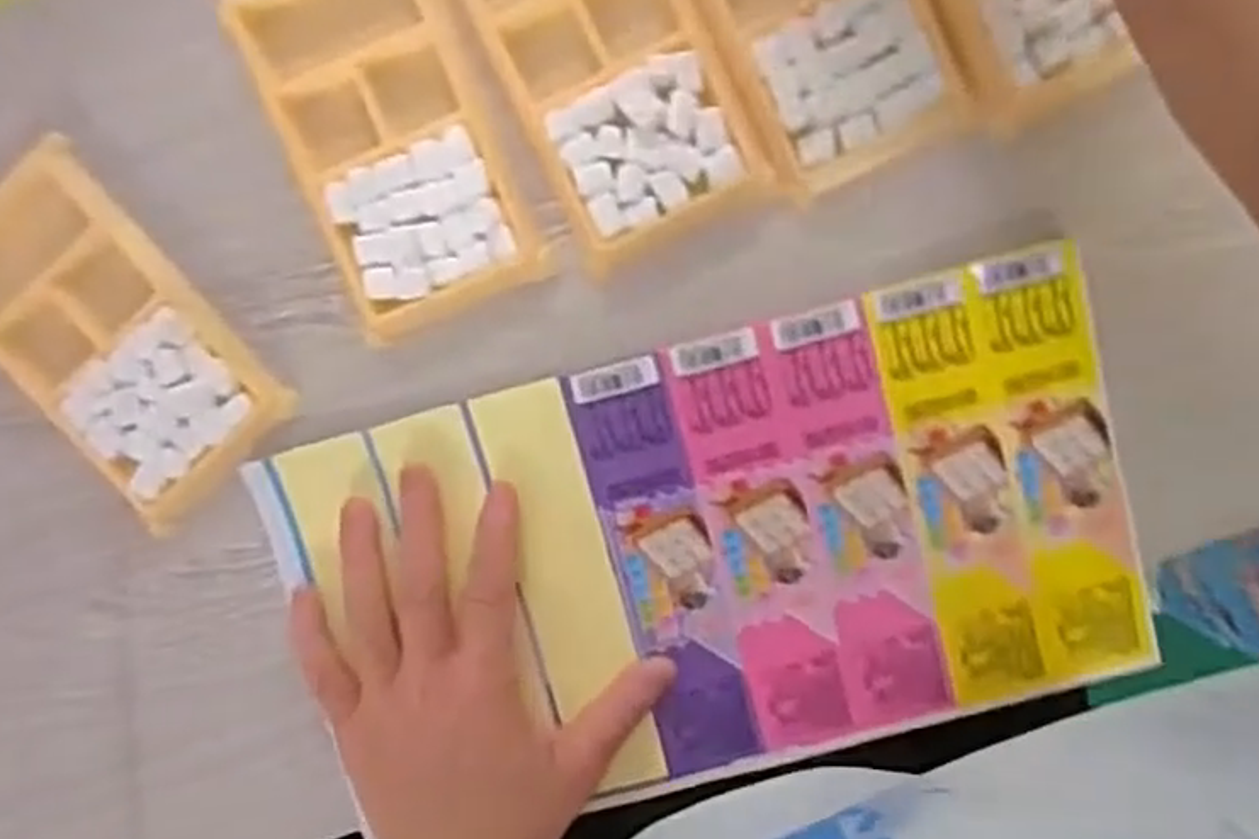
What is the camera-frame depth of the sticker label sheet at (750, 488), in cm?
45.5
